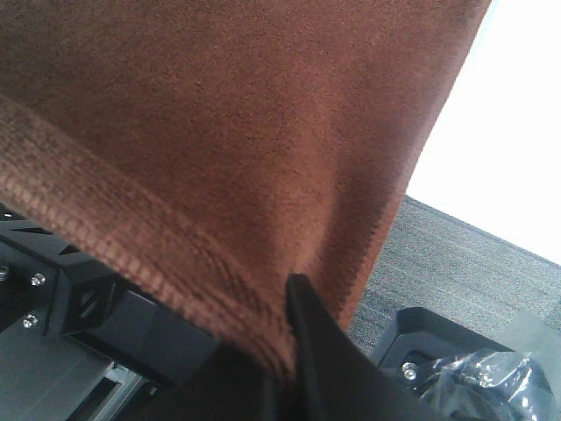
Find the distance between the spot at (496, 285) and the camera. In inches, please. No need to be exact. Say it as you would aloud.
Forty-seven inches
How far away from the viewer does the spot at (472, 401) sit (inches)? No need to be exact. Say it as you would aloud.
Ten inches
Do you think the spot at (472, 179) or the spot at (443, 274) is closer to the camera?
The spot at (472, 179)
